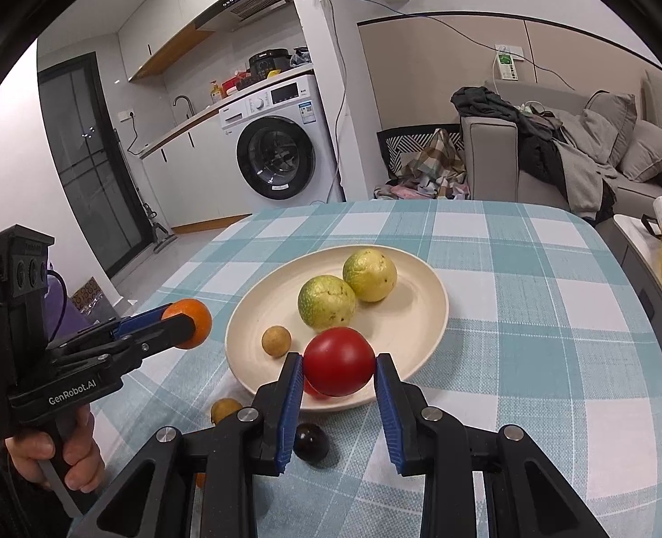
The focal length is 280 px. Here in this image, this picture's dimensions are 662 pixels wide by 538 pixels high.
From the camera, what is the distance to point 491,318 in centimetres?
22.0

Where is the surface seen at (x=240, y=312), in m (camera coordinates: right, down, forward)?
(-0.093, 0.044, 0.270)

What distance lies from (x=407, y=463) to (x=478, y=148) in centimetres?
123.9

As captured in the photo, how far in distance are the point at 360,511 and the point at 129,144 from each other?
2.914 m

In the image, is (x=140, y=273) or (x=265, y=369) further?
(x=140, y=273)

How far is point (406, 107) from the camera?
1565mm

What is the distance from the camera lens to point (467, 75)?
1.257 metres

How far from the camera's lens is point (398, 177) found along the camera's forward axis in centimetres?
177.4

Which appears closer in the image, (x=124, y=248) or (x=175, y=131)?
(x=175, y=131)

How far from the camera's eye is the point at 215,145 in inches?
65.02

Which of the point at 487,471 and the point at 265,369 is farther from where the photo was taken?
the point at 265,369

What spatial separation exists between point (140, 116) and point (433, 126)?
256.3 centimetres

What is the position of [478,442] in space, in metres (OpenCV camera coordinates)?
(0.045, 0.051, 0.062)

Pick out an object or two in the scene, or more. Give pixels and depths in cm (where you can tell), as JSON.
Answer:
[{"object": "dark plum", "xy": [310, 441], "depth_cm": 14.7}, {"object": "yellowish fruit", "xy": [225, 410]}, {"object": "washing machine", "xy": [280, 142], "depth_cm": 148.5}, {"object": "small brown fruit", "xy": [276, 341], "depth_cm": 22.8}, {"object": "red tomato", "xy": [339, 360], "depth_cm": 11.0}]

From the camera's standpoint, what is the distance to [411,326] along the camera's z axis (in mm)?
232

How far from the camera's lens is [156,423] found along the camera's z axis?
200 millimetres

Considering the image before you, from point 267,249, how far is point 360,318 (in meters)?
0.243

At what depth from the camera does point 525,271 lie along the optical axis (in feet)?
0.844
